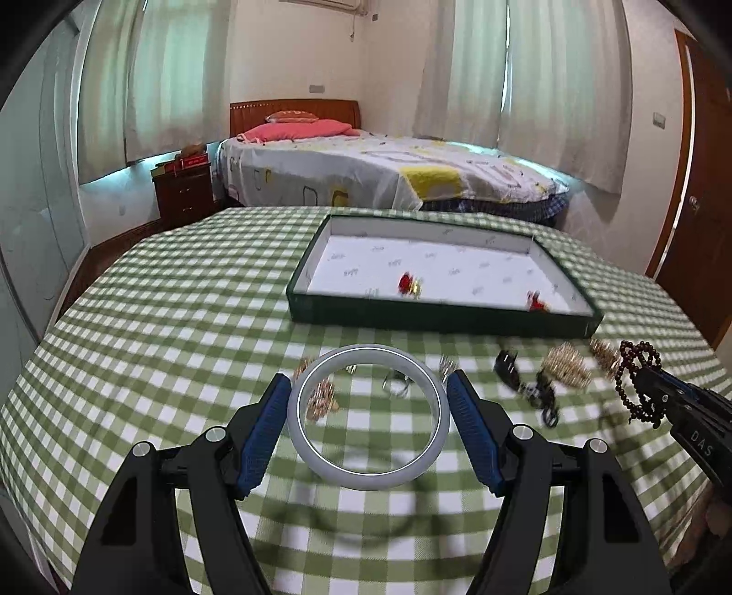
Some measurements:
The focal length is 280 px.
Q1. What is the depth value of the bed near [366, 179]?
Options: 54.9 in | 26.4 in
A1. 26.4 in

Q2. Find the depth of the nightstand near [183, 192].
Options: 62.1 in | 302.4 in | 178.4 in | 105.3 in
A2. 62.1 in

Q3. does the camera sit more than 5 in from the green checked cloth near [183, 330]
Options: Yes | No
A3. Yes

